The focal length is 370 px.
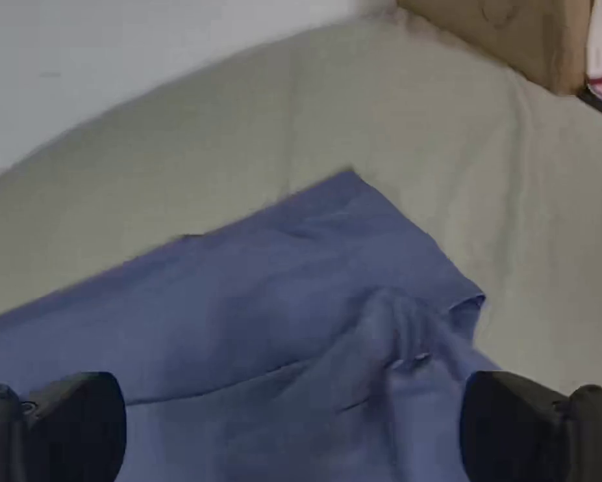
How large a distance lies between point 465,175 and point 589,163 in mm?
145

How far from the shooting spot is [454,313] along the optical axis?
25.7 centimetres

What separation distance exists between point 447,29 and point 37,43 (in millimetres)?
980

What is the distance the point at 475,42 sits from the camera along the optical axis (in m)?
0.547

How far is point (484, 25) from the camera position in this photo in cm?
49.9

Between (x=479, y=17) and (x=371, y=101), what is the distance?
27.4 cm

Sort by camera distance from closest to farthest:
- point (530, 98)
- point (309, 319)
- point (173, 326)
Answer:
point (309, 319) → point (173, 326) → point (530, 98)

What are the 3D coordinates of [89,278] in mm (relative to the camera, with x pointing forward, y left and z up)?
(406, 259, -49)

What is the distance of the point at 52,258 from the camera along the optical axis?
1.511 feet

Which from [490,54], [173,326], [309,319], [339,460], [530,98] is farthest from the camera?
[490,54]

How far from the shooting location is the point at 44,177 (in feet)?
2.279

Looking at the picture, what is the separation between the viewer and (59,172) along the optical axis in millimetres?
683

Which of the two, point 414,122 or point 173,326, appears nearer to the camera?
point 173,326

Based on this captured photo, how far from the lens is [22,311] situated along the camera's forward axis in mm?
400

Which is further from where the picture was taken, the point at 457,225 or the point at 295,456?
the point at 457,225

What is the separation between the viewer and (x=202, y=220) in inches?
16.33

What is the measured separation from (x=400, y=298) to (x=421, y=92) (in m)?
0.338

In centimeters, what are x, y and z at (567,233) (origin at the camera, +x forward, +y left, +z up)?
(27.0, -23.3, 0.3)

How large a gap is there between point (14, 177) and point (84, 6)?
0.492 metres

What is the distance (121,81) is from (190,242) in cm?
69.8

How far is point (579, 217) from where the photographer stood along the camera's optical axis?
0.902 ft

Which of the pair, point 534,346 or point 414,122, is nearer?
point 534,346

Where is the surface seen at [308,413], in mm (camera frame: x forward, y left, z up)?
(240, -6, -120)
